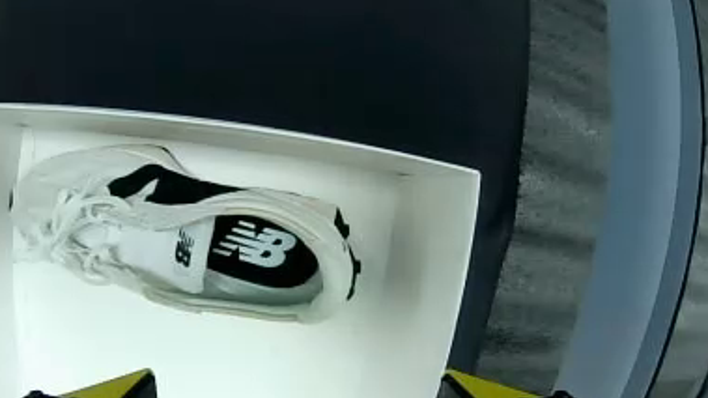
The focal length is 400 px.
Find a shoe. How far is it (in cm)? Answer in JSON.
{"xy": [124, 217], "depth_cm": 24.3}
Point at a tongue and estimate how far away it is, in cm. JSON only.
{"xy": [174, 256], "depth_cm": 24.6}
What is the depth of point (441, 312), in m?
0.21
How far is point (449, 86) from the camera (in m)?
0.32
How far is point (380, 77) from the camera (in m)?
0.32
